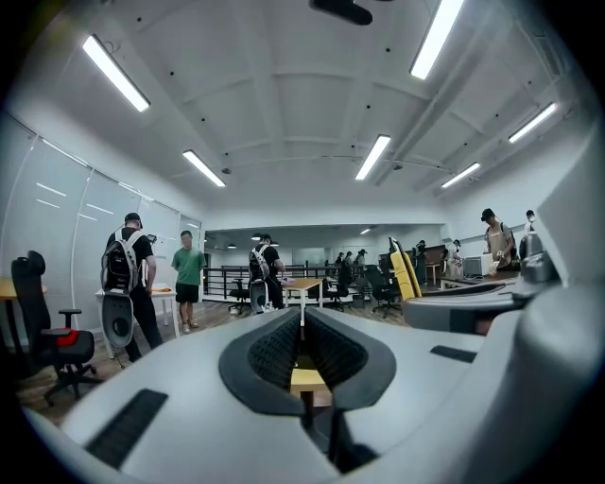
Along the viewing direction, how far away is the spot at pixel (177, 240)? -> 288.7 cm
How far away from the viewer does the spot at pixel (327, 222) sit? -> 401.3 cm
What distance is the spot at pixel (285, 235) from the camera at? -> 597.2 cm
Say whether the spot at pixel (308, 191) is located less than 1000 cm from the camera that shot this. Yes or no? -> Yes
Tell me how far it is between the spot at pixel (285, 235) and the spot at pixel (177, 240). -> 392.5 cm
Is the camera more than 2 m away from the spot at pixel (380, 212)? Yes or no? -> Yes
